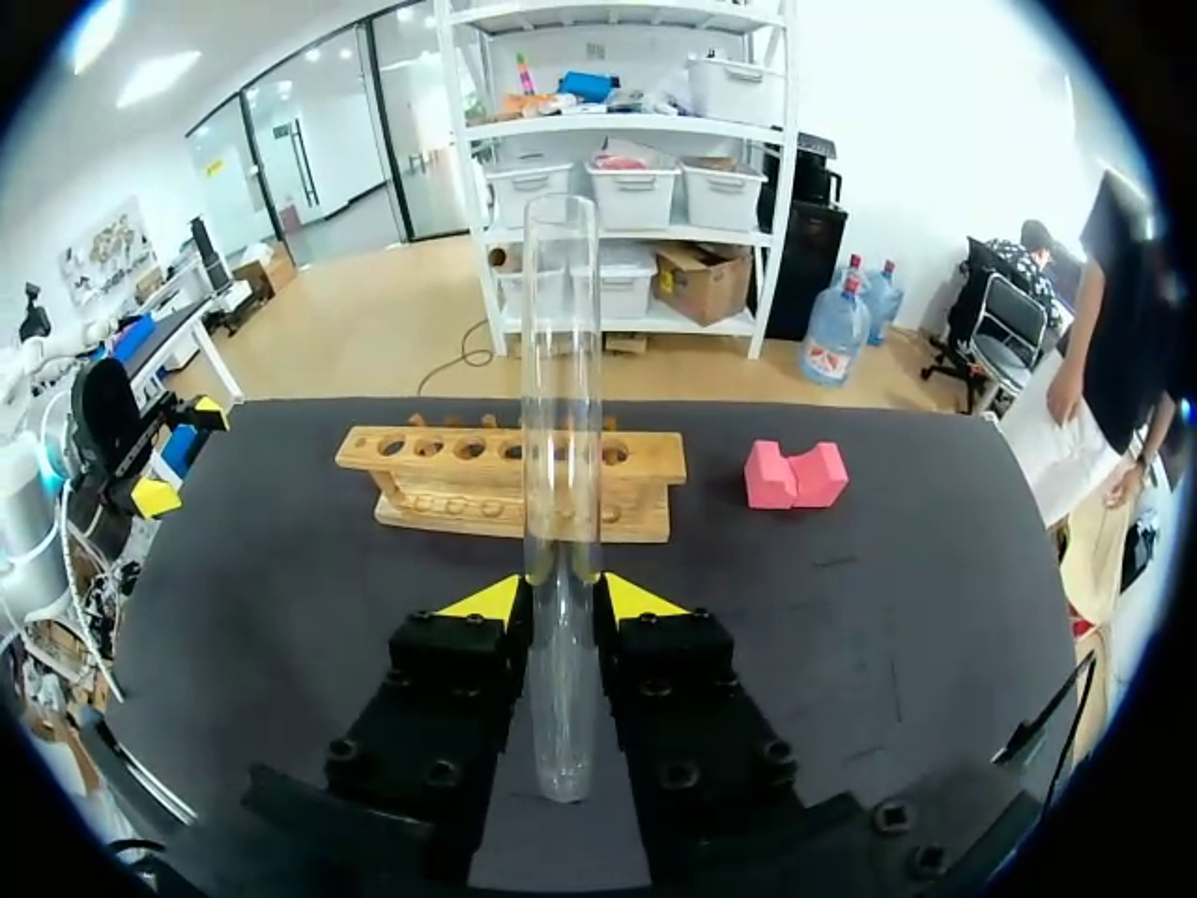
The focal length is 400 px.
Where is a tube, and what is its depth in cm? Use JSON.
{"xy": [563, 337], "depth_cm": 11.1}
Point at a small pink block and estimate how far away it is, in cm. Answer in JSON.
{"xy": [767, 472], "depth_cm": 28.0}
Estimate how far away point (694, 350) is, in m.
1.667
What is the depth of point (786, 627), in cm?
23.1
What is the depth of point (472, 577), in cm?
27.6
